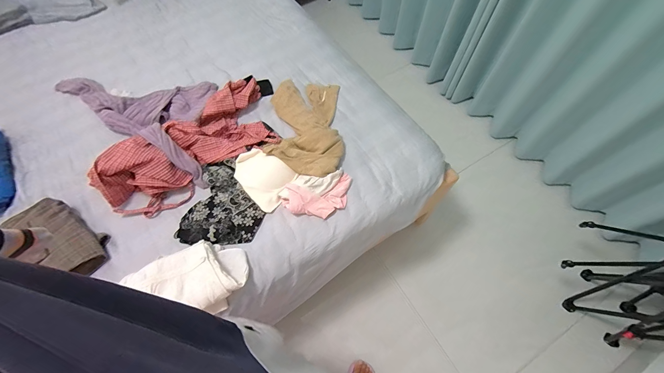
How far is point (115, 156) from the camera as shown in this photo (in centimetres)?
80.7

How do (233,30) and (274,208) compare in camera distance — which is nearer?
(274,208)

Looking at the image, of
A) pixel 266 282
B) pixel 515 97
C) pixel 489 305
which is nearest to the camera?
pixel 266 282

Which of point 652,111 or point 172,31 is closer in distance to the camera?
point 652,111

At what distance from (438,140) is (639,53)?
3.058ft

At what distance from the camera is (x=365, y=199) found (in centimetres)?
83.8

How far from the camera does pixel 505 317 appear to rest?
47.08 inches

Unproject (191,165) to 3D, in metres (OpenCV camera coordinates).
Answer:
(-0.425, -0.065, 0.866)

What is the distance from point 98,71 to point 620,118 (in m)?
2.06

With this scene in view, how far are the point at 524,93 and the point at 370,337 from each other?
1333 millimetres

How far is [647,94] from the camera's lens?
967mm

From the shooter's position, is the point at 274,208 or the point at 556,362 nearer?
the point at 274,208

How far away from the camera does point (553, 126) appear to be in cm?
126.9

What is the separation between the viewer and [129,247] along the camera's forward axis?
80.7cm

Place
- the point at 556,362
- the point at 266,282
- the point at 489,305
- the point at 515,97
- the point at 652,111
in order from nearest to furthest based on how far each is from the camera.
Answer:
the point at 266,282
the point at 652,111
the point at 556,362
the point at 489,305
the point at 515,97

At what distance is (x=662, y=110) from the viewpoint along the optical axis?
0.95 m

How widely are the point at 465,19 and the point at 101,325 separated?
1633 mm

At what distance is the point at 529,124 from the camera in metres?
1.39

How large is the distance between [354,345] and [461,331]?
18.06 inches

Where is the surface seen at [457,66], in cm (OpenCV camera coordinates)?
(65.9, -63.0, 150.1)

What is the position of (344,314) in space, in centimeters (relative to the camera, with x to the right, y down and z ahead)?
(5.7, 59.4, 132.4)

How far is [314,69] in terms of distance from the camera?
112.0 centimetres

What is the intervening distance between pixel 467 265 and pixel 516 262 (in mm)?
204
